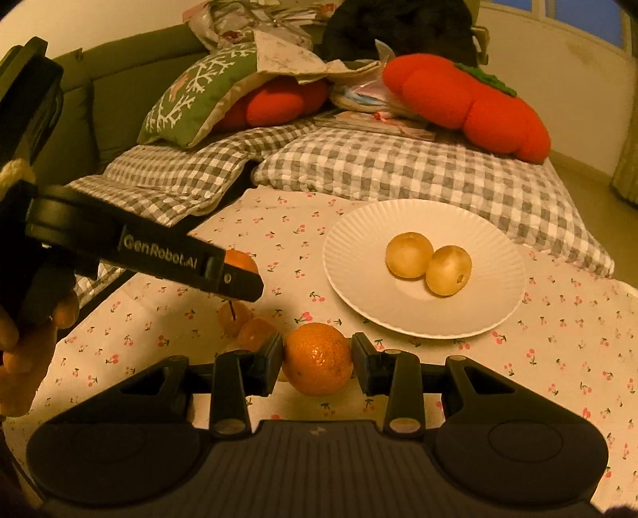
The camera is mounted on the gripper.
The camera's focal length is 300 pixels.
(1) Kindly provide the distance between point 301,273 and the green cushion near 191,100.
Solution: Estimated: 42.5 cm.
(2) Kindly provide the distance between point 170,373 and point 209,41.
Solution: Estimated: 105.3 cm.
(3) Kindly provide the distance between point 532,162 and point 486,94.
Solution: Estimated: 14.8 cm.
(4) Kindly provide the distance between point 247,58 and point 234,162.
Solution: Estimated: 26.4 cm.
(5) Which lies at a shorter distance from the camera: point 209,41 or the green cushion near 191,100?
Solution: The green cushion near 191,100 is closer.
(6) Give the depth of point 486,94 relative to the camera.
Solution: 37.4 cm from the camera.
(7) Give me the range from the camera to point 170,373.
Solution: 7.6 cm or so.
